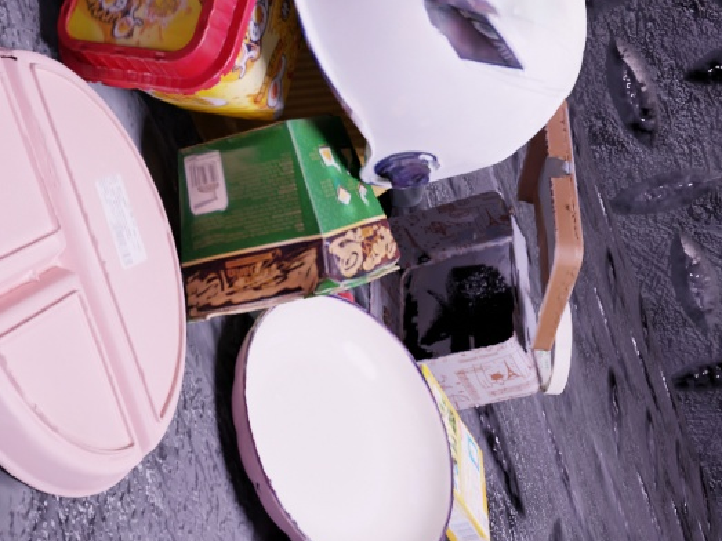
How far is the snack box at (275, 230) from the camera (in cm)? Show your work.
Edges: (177, 244), (379, 199)
True size ≈ 12.5 cm
Size in pixels = √((379 - 177)² + (244 - 199)²) = 207 px
Focal length ≈ 1270 px
Depth = focal length × true size / size in pixels = 1270 × 12.5 / 207 = 76.7 cm
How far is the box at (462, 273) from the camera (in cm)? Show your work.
Edges: (560, 107), (560, 393)
True size ≈ 24.2 cm
Size in pixels = 393 - 107 = 286 px
Depth = focal length × true size / size in pixels = 1270 × 24.2 / 286 = 107.5 cm
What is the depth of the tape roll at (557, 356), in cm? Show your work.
Edges: (567, 303), (560, 394)
True size ≈ 7.6 cm
Size in pixels = √((567 - 560)² + (394 - 303)²) = 91 px
Depth = focal length × true size / size in pixels = 1270 × 7.6 / 91 = 106.1 cm
